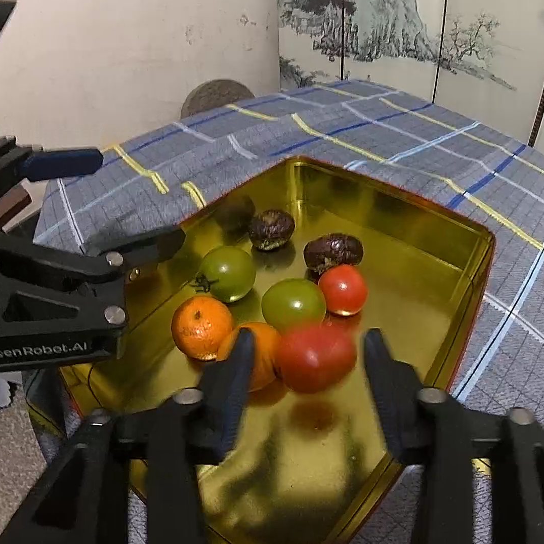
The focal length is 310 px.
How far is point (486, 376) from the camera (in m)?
0.160
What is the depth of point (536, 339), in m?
0.175
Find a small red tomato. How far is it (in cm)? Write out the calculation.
Position in the image: (343, 291)
Edges: (336, 266), (353, 315)
Apparent size = sqrt((353 - 336)^2 + (315 - 266)^2) = 52 px
Real size ≈ 3.2 cm
Depth = focal length * real size / apparent size = 310 * 3.2 / 52 = 19.1 cm
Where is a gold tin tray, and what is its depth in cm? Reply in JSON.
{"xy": [437, 227], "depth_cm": 21.4}
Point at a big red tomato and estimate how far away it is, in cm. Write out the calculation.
Position in the image: (316, 358)
Edges: (277, 369), (355, 345)
Apparent size = sqrt((355 - 277)^2 + (369 - 345)^2) = 82 px
Real size ≈ 3.0 cm
Depth = focal length * real size / apparent size = 310 * 3.0 / 82 = 11.3 cm
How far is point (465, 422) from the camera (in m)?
0.062
